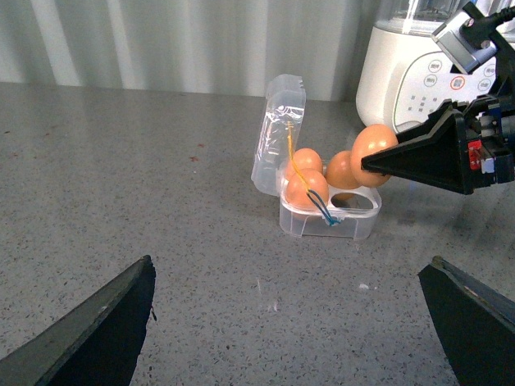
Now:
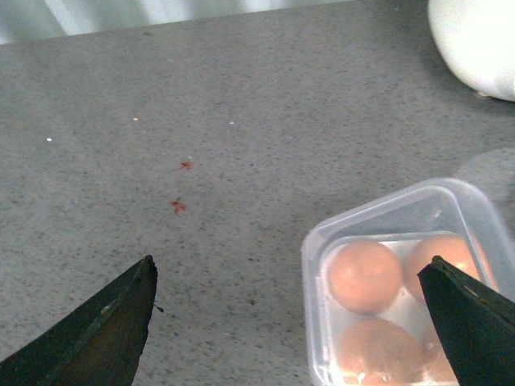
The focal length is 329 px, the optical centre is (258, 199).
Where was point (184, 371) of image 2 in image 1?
[190, 214]
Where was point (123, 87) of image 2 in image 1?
[162, 113]
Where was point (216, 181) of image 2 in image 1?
[219, 152]
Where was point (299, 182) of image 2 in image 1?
hidden
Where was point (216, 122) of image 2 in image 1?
[223, 132]
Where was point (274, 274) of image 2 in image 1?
[251, 186]
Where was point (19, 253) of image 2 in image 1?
[83, 165]
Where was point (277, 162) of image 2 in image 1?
hidden
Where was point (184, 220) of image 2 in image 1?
[197, 164]
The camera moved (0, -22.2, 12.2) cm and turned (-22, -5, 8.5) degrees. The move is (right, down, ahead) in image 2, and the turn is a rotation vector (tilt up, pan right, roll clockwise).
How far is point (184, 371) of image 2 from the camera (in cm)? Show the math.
Same point in image 1: (190, 214)
Lens distortion: small
Without the rotation = (190, 214) rotated by (22, 5, -8.5) degrees = (210, 93)
Disparity in y = 93 - 371 = -278 px
Pixels from centre = 93 - 199 = -106 px
Depth = (focal length * move down - pixels from centre * move ahead) / disparity = (329 * (-22.2) - (-106) * 12.2) / (-278) = (-7303.8 - (-1293.2)) / (-278) = -6010.6 / (-278) = 21.6 cm
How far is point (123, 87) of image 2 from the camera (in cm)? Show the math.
Same point in image 1: (162, 113)
Lens distortion: small
Without the rotation = (162, 113) rotated by (22, 5, -8.5) degrees = (154, -23)
Disparity in y = -23 - 87 = -110 px
Pixels from centre = -23 - 199 = -222 px
Depth = (focal length * move down - pixels from centre * move ahead) / disparity = (329 * (-22.2) - (-222) * 12.2) / (-110) = (-7303.8 - (-2708.4)) / (-110) = -4595.4 / (-110) = 41.8 cm
